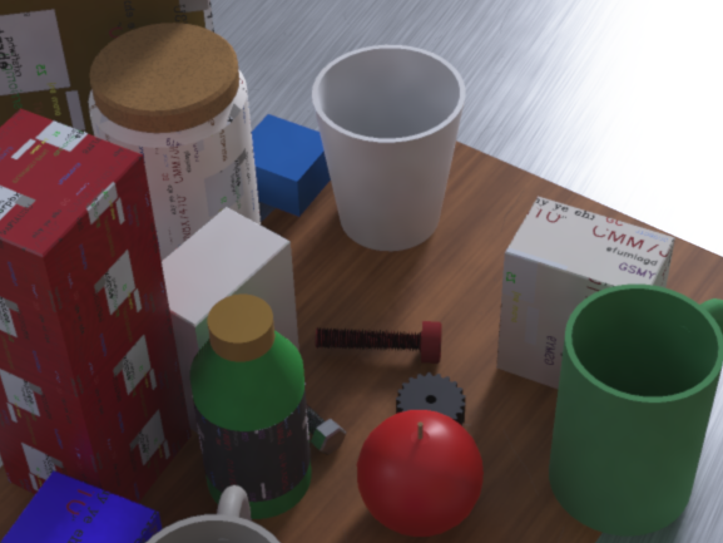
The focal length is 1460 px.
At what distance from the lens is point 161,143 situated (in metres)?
0.748

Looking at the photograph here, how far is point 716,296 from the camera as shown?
0.828 m

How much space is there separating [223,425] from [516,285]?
0.170 m

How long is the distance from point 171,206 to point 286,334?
0.302ft

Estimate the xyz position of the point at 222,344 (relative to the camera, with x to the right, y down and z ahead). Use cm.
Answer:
(-6.3, 3.3, 65.5)

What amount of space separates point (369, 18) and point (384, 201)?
240 mm

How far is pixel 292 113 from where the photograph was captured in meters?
0.949

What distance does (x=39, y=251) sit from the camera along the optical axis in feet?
1.915

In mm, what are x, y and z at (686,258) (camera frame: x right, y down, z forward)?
(188, -7, 849)

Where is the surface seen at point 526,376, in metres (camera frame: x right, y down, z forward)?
(0.089, 0.057, 0.788)

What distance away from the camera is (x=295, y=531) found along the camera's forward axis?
0.724 m

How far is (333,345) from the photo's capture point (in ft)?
2.614

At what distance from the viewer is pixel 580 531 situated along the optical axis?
72.1 centimetres

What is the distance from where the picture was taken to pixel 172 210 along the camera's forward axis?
0.780 metres

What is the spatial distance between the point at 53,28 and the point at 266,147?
0.496 feet

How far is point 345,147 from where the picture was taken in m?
0.797
